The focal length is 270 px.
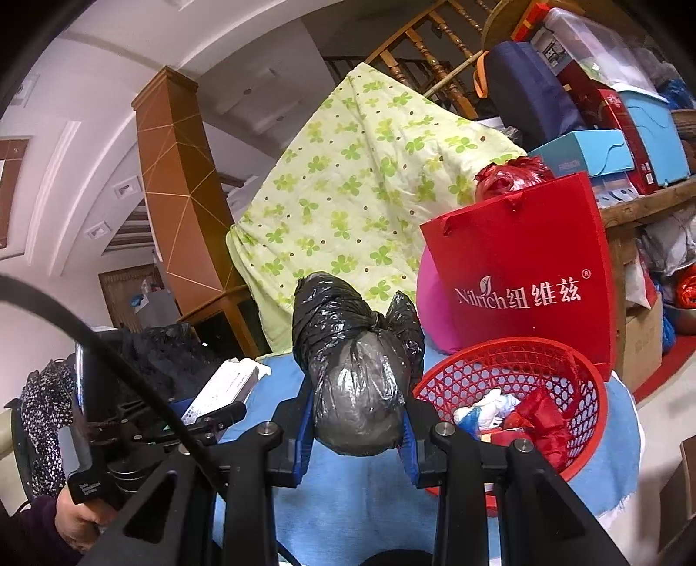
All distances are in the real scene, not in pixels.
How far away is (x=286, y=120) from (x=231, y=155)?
0.918 metres

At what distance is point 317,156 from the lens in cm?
125.0

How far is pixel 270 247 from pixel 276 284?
8.51 inches

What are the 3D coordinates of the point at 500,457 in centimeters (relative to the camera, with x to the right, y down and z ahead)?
(4.7, 4.8, 6.5)

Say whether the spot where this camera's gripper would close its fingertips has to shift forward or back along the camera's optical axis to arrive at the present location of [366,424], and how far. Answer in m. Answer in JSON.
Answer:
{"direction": "back", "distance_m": 0.037}

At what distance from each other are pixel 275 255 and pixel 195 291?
502mm

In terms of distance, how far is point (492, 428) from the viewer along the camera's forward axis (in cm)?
30.5

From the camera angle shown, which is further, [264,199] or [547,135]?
[264,199]

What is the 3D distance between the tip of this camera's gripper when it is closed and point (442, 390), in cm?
26.2

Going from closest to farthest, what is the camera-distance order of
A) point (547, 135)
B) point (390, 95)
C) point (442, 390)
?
1. point (442, 390)
2. point (547, 135)
3. point (390, 95)

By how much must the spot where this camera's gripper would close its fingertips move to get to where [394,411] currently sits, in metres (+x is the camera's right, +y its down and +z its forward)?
(0.015, 0.003, -0.034)

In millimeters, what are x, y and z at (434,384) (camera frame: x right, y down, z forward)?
(111, 105, 340)

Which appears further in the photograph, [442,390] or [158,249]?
[158,249]

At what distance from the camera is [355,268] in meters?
1.283

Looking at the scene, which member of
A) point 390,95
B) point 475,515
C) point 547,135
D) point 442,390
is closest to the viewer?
point 475,515

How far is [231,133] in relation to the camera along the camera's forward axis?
259.0cm

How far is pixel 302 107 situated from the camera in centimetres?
287.2

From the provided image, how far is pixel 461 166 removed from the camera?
26.21 inches

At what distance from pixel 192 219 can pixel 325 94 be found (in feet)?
9.478

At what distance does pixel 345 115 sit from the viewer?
118.0cm

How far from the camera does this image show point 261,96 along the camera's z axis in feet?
7.509

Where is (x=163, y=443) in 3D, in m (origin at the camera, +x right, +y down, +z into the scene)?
(-0.130, 0.094, 0.132)

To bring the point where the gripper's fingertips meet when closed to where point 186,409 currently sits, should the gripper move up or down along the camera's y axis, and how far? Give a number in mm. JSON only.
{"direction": "down", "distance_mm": 63}

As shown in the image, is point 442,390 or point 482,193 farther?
point 482,193

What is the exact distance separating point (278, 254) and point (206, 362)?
0.659 m

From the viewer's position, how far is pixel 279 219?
1.347m

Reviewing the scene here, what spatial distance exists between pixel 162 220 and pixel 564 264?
1.794 meters
